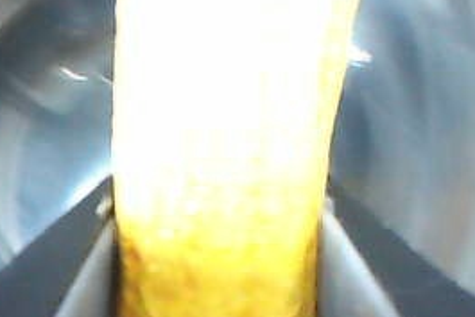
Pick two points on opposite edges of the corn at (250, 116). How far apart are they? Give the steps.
Actual size ≈ 3.0 cm
Opposite edges: (115, 110), (332, 120)
Size in pixels = √((332 − 115)² + (120 − 110)²) = 217 px
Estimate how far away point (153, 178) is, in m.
0.106
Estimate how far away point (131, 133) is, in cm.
10.9
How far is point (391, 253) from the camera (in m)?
0.104
